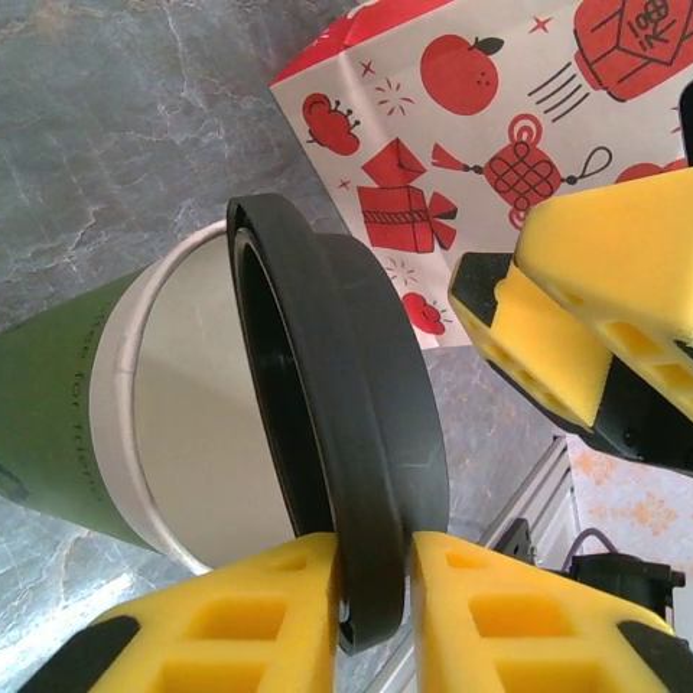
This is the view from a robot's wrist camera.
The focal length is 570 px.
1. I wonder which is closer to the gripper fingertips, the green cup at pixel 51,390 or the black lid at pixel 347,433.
the black lid
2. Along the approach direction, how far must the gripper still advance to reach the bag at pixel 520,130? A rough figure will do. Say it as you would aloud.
twenty-two centimetres
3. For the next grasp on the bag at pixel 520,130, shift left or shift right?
right
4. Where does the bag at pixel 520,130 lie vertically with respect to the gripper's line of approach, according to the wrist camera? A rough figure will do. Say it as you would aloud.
up five centimetres
